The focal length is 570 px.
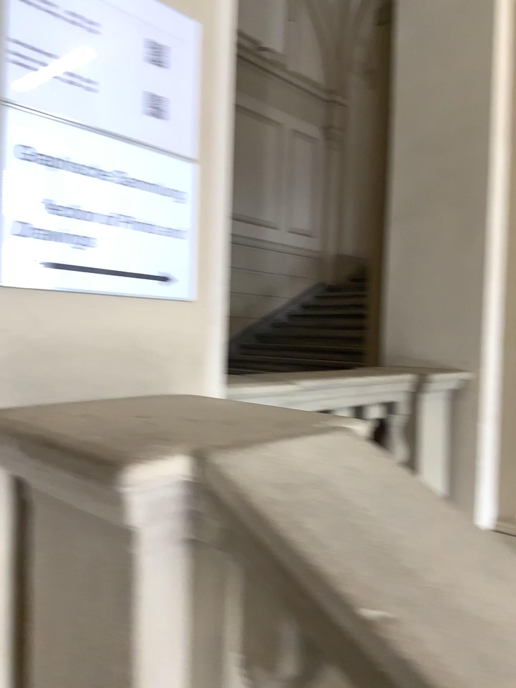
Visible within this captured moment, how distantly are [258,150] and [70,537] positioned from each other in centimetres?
90

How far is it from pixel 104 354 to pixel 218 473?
0.60 m

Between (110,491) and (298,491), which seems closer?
(298,491)

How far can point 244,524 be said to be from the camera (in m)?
0.58

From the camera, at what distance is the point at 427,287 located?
2.92 meters

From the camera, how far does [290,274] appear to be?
1458 mm

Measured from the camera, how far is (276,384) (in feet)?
5.38

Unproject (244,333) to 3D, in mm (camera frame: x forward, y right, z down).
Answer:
(1317, -28, -7)

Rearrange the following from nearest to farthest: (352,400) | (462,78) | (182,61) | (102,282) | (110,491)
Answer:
(110,491) < (102,282) < (182,61) < (352,400) < (462,78)

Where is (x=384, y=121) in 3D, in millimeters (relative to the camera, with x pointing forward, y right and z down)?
(3039, 676, -1143)

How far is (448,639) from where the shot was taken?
0.47 metres

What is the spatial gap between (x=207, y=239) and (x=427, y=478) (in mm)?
1998

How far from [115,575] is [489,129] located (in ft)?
9.19

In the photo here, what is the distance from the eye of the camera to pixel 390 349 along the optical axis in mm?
3037

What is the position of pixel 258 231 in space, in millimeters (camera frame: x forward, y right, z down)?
(1303, 2, -240)

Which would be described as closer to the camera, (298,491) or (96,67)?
(298,491)

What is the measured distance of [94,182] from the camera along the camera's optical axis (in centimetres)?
108

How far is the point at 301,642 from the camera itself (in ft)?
2.24

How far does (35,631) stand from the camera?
2.52ft

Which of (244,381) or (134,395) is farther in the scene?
(244,381)

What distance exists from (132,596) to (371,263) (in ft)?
8.33

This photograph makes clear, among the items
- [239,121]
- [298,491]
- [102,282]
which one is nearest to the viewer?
[298,491]

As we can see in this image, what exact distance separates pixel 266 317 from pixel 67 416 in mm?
666
